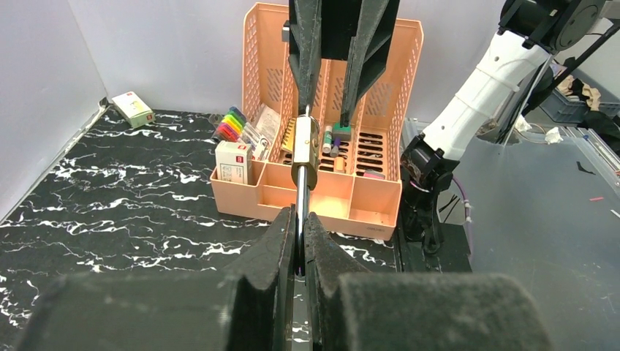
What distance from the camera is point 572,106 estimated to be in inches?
83.07

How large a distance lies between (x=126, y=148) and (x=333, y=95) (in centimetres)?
48.8

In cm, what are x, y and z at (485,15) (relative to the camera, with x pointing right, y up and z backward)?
(37.8, 33.8, -65.0)

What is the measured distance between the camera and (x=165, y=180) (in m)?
0.65

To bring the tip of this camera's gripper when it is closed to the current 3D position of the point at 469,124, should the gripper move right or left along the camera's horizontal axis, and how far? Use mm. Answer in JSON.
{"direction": "right", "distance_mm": 256}

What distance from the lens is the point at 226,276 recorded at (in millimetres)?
34

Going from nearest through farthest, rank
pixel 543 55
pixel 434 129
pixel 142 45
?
1. pixel 543 55
2. pixel 434 129
3. pixel 142 45

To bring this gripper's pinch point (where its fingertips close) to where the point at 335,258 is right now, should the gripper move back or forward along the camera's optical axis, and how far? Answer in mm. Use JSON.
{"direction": "back", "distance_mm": 62}

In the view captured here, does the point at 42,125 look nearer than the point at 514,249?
No

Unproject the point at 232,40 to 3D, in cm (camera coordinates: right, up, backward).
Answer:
(-16.2, 31.3, -71.4)

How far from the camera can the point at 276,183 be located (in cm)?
58.7

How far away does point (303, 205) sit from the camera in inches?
5.50

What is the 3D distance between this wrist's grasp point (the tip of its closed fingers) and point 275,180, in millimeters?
437

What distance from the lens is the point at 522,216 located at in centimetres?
63.0

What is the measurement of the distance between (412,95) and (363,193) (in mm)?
361

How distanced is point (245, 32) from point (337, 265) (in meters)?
0.60

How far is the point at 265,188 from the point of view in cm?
56.4

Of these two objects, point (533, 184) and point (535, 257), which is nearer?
point (535, 257)

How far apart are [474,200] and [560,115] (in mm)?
2116

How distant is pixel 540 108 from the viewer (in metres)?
2.31

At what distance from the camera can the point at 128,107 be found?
77.0 cm

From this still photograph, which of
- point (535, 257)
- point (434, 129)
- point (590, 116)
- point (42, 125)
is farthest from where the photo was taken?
point (590, 116)

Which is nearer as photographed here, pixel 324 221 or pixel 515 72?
pixel 515 72

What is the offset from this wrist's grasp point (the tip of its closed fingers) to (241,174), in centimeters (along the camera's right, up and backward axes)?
(-10.5, 2.5, -39.4)

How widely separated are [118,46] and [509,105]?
95.5cm

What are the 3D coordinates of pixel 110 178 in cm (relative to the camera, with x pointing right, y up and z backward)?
(-40.0, 0.0, -64.5)

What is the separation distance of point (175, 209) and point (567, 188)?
83.7 centimetres
